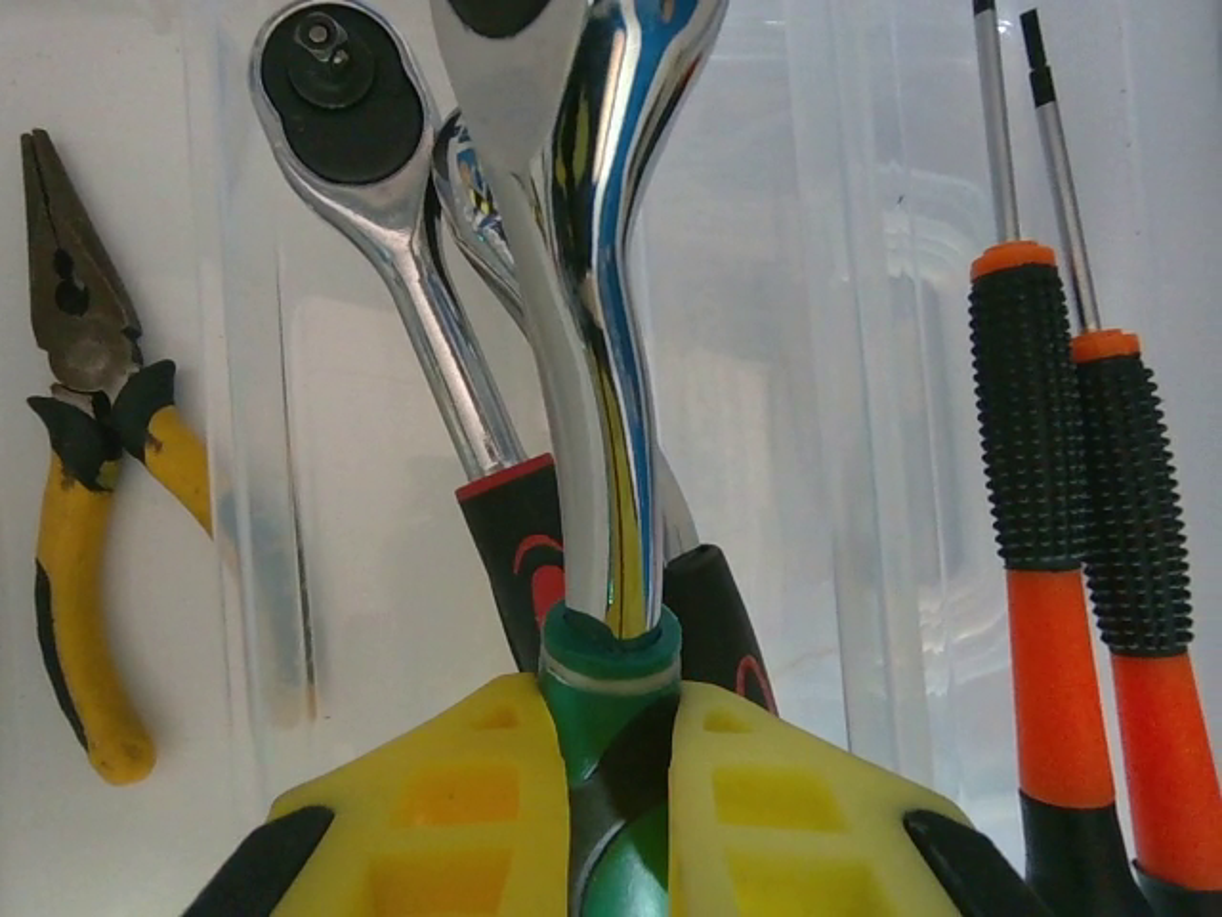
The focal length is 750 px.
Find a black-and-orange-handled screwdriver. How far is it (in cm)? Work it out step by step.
Pixel: (1135, 526)
Endpoints: (1087, 467), (1170, 455)
Apparent size = √((1170 − 1087)² + (467 − 455)²) = 84 px
Real size ≈ 1.1 cm
Depth = focal length × real size / apparent size = 750 × 1.1 / 84 = 9.8 cm
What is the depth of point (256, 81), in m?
0.118
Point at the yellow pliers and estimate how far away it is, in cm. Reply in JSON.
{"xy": [107, 409], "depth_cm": 18.4}
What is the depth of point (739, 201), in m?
0.218
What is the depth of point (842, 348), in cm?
22.0
